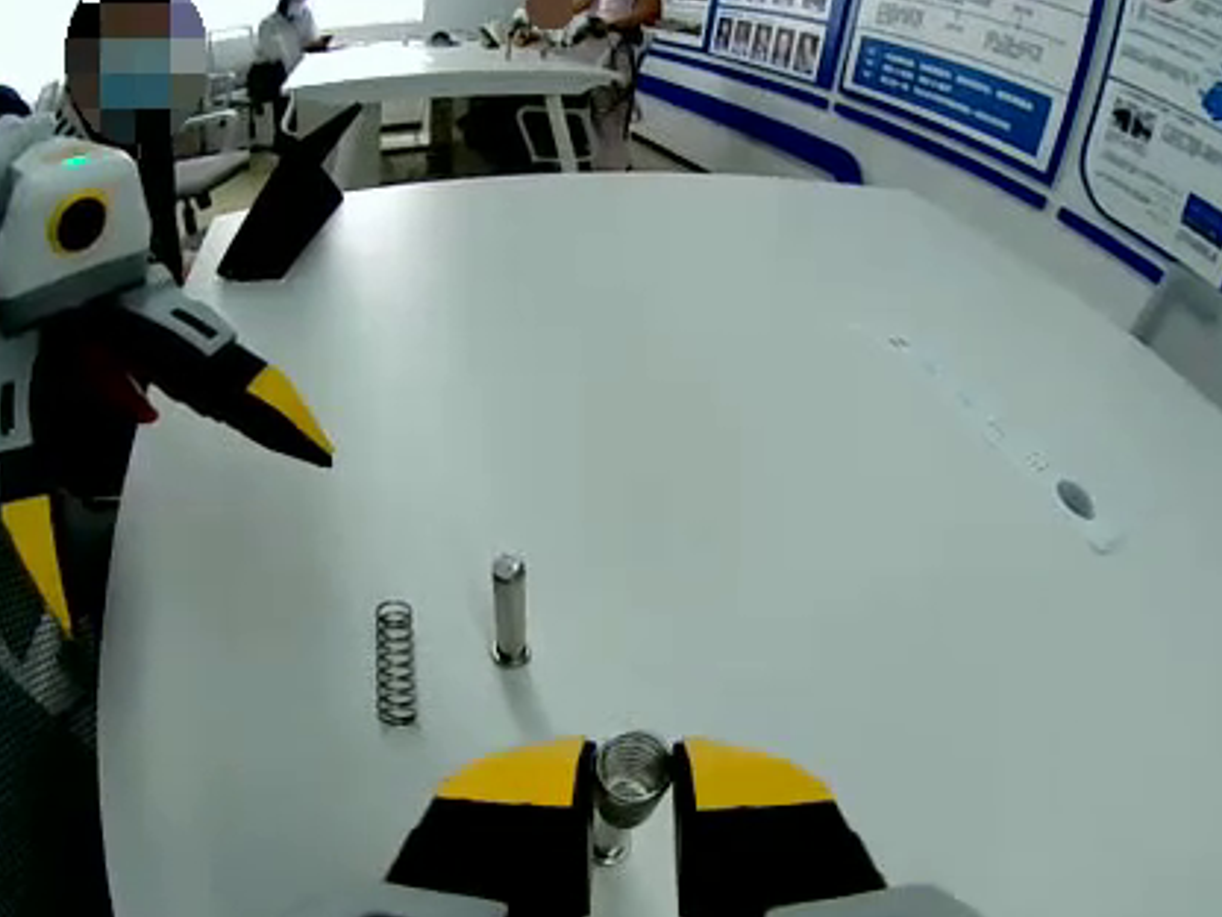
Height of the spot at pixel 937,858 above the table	0 cm
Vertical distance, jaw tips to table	10 cm
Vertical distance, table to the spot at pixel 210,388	9 cm
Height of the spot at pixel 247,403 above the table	8 cm
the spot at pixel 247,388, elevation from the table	9 cm
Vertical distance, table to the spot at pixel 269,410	8 cm
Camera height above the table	23 cm
